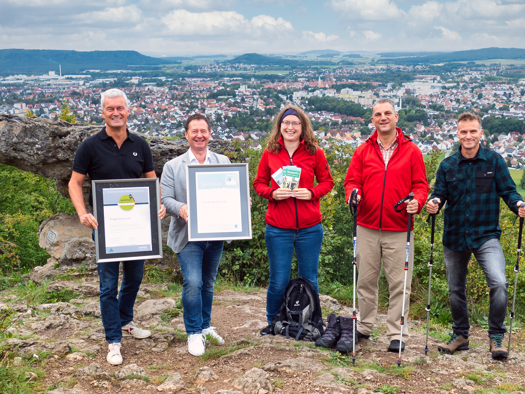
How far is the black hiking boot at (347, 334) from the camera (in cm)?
551.2
